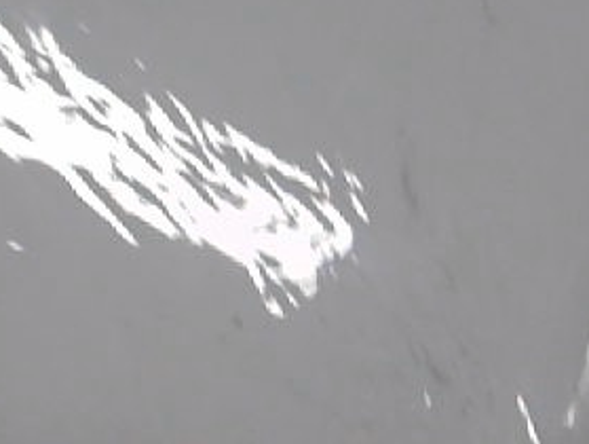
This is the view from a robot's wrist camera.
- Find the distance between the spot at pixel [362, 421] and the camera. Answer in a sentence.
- That's 266 millimeters.
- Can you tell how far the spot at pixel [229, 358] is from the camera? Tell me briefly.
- Close to 245 millimeters.
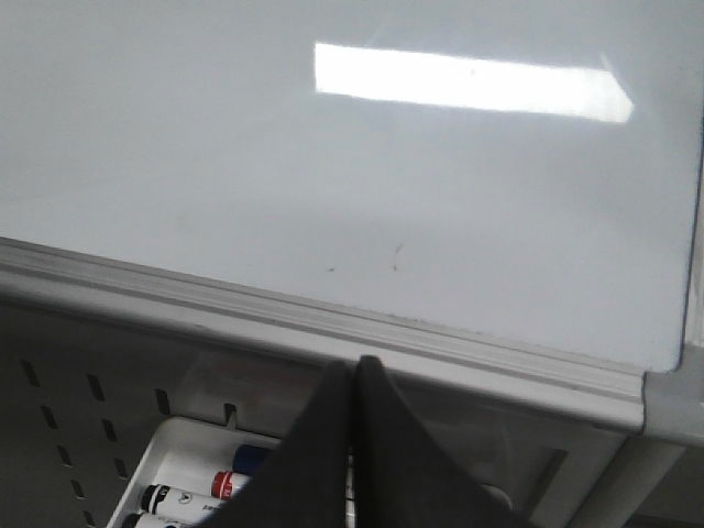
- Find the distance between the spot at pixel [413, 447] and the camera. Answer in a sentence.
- That's 80 millimeters.
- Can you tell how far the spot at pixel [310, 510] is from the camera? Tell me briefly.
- Close to 64 millimeters.
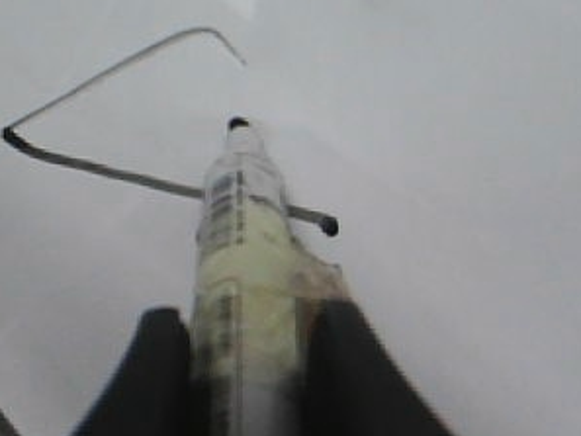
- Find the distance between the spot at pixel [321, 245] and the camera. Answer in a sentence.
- That's 195 millimeters.
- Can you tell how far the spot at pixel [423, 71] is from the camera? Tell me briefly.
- Close to 183 millimeters.
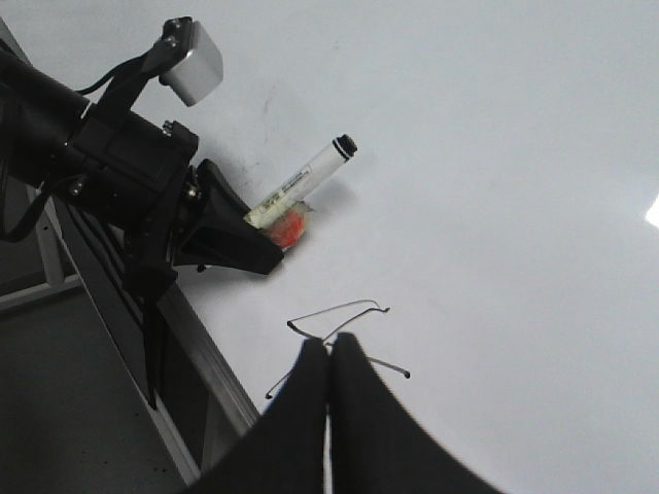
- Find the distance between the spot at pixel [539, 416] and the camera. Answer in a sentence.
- That's 260 millimeters.
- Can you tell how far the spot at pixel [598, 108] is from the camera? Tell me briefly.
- Close to 296 millimeters.
